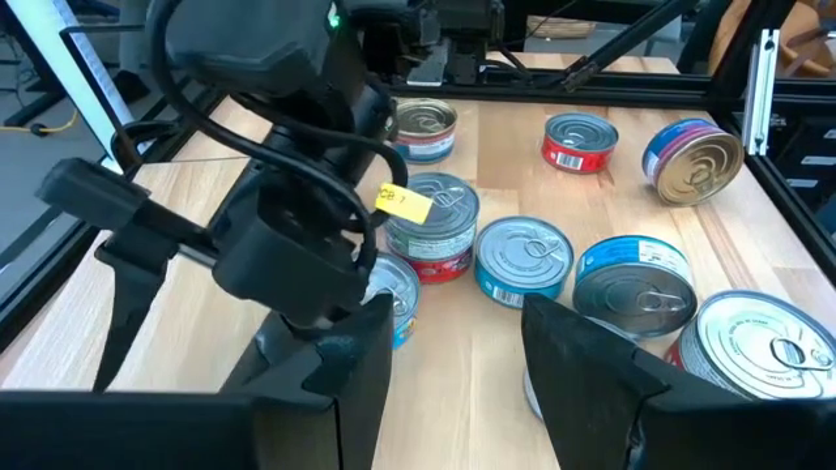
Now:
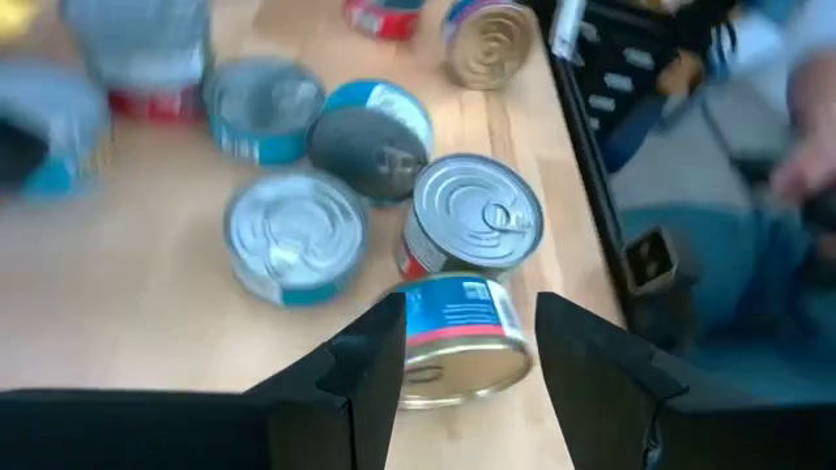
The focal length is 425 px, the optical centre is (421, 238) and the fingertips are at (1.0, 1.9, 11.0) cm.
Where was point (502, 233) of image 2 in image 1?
[801, 371]
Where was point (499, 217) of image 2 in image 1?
[791, 353]
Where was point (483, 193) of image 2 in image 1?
[765, 328]
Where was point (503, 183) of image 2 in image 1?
[784, 317]
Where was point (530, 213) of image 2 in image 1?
[825, 347]
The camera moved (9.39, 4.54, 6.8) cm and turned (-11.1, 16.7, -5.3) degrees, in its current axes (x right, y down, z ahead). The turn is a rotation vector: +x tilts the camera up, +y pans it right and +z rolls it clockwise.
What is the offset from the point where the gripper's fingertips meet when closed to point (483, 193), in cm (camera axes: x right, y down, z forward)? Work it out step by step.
Same point in image 1: (765, 328)
Lens distortion: small
With the camera's turn undone = (765, 328) rotated by (11.1, -16.7, 5.3) degrees = (586, 257)
Parallax in x = 586 − 483 = 103 px
Pixels from centre = 586 − 421 = 165 px
Depth = (focal length × move right − pixels from centre × move ahead) ÷ parallax = (425 × 9.39 − 165 × 6.8) ÷ 103 = (3990.75 − 1122) ÷ 103 = 2868.75 ÷ 103 = 27.9 cm
Right of the camera = (x − centre x) × depth ÷ focal length = (483 − 421) × 27.9 ÷ 425 = 4.1 cm
Down from the camera = (y − centre y) × depth ÷ focal length = (193 − 238) × 27.9 ÷ 425 = -3.0 cm
Offset = (right, down, depth) − fingertips = (4.1, -3.0, 27.9) − (1.0, 1.9, 11.0) = (3.1, -4.9, 16.9) cm
Between the fingers? no
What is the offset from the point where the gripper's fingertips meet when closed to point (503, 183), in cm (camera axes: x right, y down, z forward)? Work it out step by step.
Same point in image 1: (784, 317)
Lens distortion: small
With the camera's turn undone = (784, 317) rotated by (11.1, -16.7, 5.3) degrees = (600, 249)
Parallax in x = 600 − 503 = 97 px
Pixels from centre = 600 − 421 = 179 px
Depth = (focal length × move right − pixels from centre × move ahead) ÷ parallax = (425 × 9.39 − 179 × 6.8) ÷ 97 = (3990.75 − 1217.2) ÷ 97 = 2773.55 ÷ 97 = 28.6 cm
Right of the camera = (x − centre x) × depth ÷ focal length = (503 − 421) × 28.6 ÷ 425 = 5.5 cm
Down from the camera = (y − centre y) × depth ÷ focal length = (183 − 238) × 28.6 ÷ 425 = -3.7 cm
Offset = (right, down, depth) − fingertips = (5.5, -3.7, 28.6) − (1.0, 1.9, 11.0) = (4.5, -5.6, 17.6) cm
Between the fingers? no
